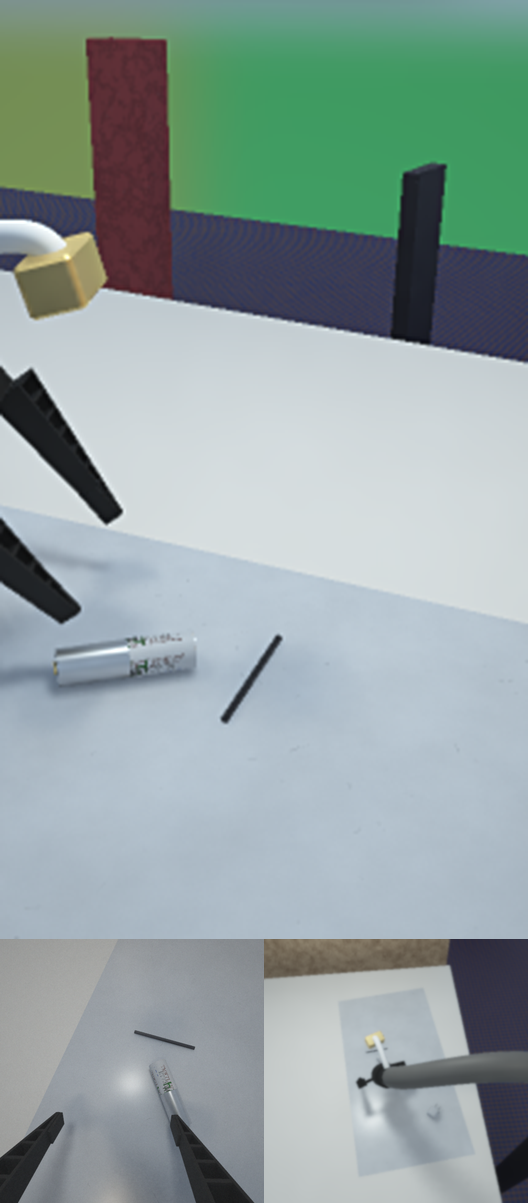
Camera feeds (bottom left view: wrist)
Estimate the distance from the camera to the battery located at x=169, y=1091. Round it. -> approx. 15cm
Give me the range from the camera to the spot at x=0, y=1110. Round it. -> approx. 17cm
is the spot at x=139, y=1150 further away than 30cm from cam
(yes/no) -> no
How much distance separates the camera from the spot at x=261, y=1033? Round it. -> approx. 19cm
